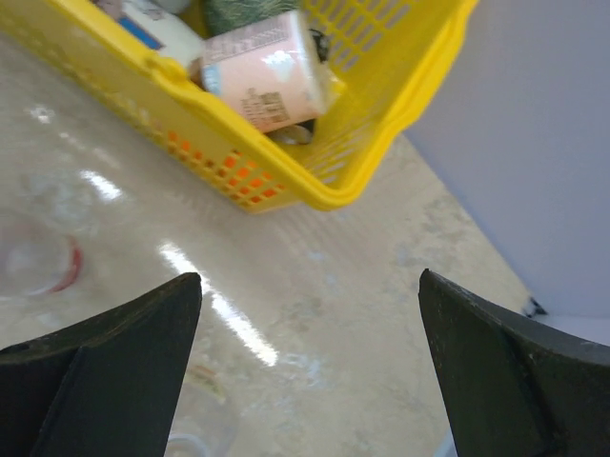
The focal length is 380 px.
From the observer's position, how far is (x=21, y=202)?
1.284 feet

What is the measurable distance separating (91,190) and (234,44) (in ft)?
0.745

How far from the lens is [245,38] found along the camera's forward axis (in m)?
0.369

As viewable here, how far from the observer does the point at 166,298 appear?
114 mm

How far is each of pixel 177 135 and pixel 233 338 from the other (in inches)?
9.54

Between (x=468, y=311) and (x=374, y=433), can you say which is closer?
(x=468, y=311)

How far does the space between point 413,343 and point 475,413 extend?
0.474 metres

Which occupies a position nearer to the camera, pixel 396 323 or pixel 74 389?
pixel 74 389

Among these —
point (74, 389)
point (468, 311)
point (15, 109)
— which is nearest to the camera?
point (74, 389)

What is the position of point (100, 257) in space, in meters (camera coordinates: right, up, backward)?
(-0.235, -0.026, -0.412)

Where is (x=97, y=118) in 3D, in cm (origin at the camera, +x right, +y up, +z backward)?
(-25.0, 13.5, -43.2)

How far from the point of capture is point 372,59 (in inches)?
19.28

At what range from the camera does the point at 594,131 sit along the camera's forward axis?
1.360ft

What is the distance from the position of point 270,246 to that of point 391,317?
0.670 feet

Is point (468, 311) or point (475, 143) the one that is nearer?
point (468, 311)

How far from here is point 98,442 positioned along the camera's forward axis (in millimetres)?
79

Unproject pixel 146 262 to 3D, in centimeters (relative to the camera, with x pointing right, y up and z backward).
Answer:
(-19.1, -3.2, -42.9)

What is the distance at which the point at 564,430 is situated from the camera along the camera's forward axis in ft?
0.214

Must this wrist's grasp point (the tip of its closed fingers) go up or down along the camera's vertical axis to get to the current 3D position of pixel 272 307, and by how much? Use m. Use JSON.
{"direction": "down", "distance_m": 0.076}

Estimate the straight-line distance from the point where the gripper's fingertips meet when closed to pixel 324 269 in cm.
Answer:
36.3

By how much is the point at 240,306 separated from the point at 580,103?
450 millimetres

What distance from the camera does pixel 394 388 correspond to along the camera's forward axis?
0.523 metres

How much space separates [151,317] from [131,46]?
19.8 centimetres

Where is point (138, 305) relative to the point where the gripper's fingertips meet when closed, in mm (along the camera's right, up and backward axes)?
(-48, -2, 44)

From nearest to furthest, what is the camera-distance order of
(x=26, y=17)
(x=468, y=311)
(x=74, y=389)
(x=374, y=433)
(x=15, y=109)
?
(x=74, y=389), (x=468, y=311), (x=26, y=17), (x=15, y=109), (x=374, y=433)

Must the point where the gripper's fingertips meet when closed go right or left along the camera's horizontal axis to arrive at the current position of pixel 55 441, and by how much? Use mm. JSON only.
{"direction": "left", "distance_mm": 46}

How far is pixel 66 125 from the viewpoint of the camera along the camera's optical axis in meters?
0.419
